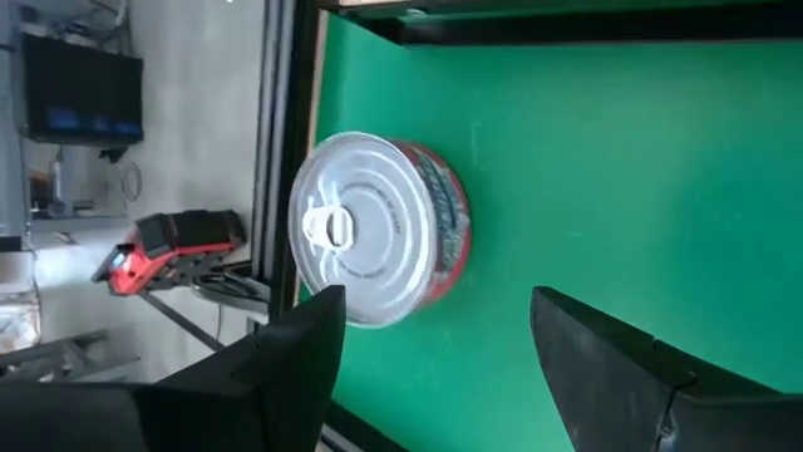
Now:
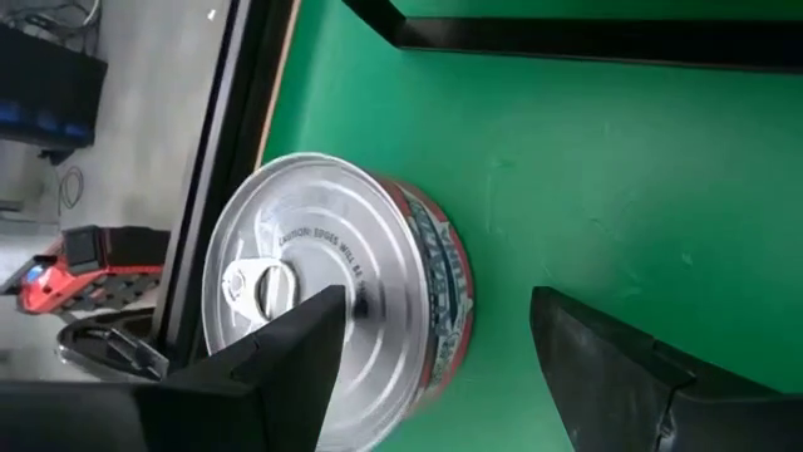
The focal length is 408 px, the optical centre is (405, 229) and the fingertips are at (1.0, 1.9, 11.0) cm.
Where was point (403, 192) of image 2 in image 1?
[414, 151]
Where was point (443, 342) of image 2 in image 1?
[448, 243]
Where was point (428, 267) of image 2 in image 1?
[434, 196]
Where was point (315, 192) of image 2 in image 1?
[360, 158]
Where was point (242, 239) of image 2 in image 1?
[312, 194]
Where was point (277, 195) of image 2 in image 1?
[337, 162]
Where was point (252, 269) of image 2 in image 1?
[321, 214]
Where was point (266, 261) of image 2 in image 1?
[330, 208]
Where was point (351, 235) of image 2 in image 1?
[384, 183]
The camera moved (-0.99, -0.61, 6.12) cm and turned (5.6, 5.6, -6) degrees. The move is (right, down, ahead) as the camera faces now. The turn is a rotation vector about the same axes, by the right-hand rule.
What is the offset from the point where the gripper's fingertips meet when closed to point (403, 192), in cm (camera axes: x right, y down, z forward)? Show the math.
In image 1: (414, 151)
Lens distortion: small
With the camera's turn undone = (414, 151) rotated by (-5.6, -5.6, 6) degrees = (380, 191)
Disparity in x = 380 - 403 = -23 px
Pixels from centre = 380 - 405 = -25 px
Depth = (focal length * move right - pixels from centre * move ahead) / disparity = (408 * (-0.99) - (-25) * 6.12) / (-23) = (-403.92 - (-153)) / (-23) = -250.92 / (-23) = 10.9 cm
Right of the camera = (x - centre x) * depth / focal length = (403 - 405) * 10.9 / 408 = -0.1 cm
Down from the camera = (y - centre y) * depth / focal length = (192 - 229) * 10.9 / 408 = -1.0 cm
From the fingertips = (right, down, depth) - fingertips = (-0.1, -1.0, 10.9) - (1.0, 1.9, 11.0) = (-1.1, -2.9, -0.1) cm
Would the fingertips close on that exact spot? no
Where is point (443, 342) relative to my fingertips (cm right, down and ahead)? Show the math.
In image 1: (448, 243)
Lens distortion: small
With the camera's turn undone = (448, 243) rotated by (-5.6, -5.6, 6) degrees = (404, 285)
Disparity in y = 285 - 342 = -57 px
Pixels from centre = 285 - 229 = 56 px
Depth = (focal length * move down - pixels from centre * move ahead) / disparity = (408 * (-0.61) - 56 * 6.12) / (-57) = (-248.88 - 342.72) / (-57) = -591.6 / (-57) = 10.4 cm
Right of the camera = (x - centre x) * depth / focal length = (443 - 405) * 10.4 / 408 = 1.0 cm
Down from the camera = (y - centre y) * depth / focal length = (342 - 229) * 10.4 / 408 = 2.9 cm
From the fingertips = (right, down, depth) - fingertips = (1.0, 2.9, 10.4) - (1.0, 1.9, 11.0) = (0.0, 1.0, -0.6) cm
Would the fingertips close on that exact spot? yes
